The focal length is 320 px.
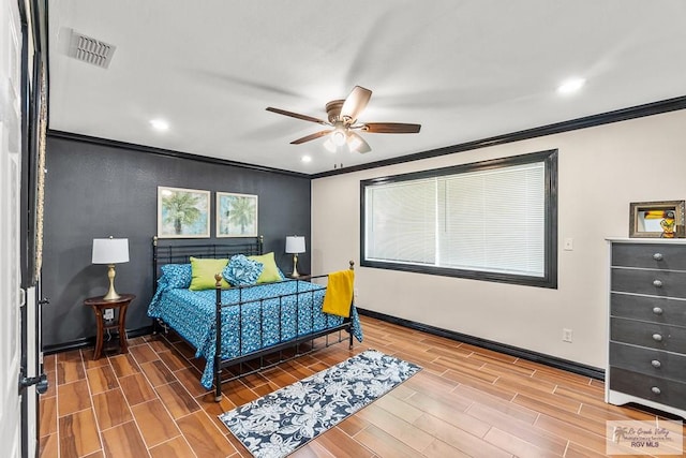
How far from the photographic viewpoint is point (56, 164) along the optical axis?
134 inches

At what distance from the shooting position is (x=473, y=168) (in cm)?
376

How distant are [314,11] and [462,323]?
11.6 feet

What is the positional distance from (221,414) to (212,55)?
246cm

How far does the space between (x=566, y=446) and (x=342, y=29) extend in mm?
2864

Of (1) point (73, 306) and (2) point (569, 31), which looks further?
(1) point (73, 306)

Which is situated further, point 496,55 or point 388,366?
point 388,366

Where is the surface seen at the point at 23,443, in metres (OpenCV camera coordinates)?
(-1.12, 0.75, 1.11)

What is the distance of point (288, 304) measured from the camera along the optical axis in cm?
314

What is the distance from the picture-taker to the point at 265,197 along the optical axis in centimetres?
522

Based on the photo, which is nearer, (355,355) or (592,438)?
(592,438)

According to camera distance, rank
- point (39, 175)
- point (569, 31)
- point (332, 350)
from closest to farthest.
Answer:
point (39, 175), point (569, 31), point (332, 350)

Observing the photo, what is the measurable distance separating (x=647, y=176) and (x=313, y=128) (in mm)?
2970

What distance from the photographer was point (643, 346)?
2387 mm

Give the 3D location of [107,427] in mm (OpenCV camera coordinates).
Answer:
(-1619, 1365, 2180)

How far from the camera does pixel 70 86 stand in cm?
232

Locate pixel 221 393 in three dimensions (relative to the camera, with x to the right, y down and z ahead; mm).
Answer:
(-1001, 1349, 2605)

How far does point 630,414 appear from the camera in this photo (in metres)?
2.38

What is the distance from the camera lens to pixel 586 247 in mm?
2955

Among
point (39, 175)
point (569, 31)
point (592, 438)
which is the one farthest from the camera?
point (592, 438)

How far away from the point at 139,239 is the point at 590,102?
4905 millimetres

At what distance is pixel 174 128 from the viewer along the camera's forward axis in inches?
127

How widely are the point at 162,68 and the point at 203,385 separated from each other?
7.83 feet
